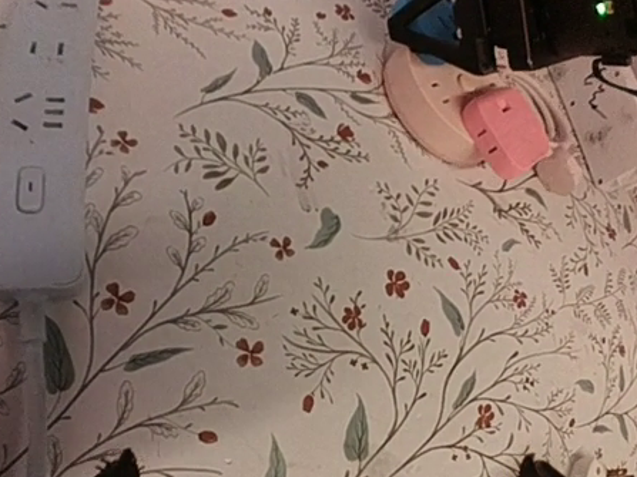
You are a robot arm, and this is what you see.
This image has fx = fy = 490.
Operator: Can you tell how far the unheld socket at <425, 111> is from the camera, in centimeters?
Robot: 29.7 centimeters.
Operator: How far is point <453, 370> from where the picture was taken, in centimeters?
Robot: 26.0 centimeters.
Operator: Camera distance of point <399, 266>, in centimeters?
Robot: 26.8 centimeters.
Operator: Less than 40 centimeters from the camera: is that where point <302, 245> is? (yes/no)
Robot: Yes.
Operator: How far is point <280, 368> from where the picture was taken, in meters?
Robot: 0.215 meters.
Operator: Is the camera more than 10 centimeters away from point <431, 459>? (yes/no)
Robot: Yes.
